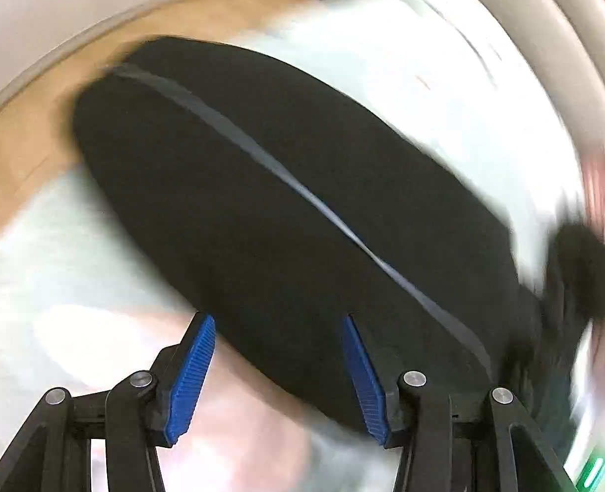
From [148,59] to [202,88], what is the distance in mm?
55

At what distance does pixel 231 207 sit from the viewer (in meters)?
0.173

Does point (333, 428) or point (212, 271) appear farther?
point (333, 428)

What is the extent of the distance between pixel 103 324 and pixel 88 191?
0.267ft

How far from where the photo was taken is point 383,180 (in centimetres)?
22.3

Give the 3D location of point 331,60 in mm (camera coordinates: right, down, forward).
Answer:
(34, -197, 283)

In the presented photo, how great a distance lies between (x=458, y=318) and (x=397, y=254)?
0.085m

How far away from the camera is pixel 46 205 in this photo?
13.6 cm

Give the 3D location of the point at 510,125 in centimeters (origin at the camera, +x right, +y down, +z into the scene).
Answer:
(48.7, -27.0, 54.7)

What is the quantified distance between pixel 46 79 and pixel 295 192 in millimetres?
926

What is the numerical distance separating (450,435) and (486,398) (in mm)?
22

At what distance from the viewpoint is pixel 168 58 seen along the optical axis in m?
0.182

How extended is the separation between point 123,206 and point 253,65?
0.474 ft

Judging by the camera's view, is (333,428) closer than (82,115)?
No

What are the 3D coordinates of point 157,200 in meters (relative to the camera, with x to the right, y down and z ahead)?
(-0.083, -0.026, 0.161)

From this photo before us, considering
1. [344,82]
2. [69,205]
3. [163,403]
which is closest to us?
[163,403]

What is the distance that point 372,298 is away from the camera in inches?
7.72

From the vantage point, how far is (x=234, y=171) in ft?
0.582

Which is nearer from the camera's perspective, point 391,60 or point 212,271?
point 212,271

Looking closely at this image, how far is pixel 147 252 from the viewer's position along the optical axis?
163 millimetres

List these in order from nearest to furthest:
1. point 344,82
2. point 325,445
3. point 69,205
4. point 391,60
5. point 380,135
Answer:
point 69,205
point 325,445
point 380,135
point 344,82
point 391,60

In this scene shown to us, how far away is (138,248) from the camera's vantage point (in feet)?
0.532

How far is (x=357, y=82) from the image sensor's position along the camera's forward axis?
29.2cm
